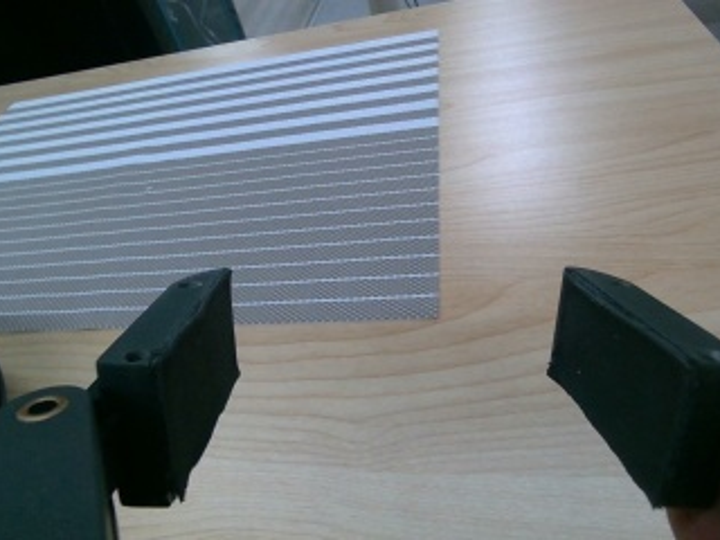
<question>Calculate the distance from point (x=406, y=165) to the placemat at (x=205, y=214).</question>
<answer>approximately 126 millimeters</answer>
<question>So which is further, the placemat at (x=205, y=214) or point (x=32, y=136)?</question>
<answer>point (x=32, y=136)</answer>
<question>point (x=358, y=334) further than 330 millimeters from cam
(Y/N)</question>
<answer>N</answer>
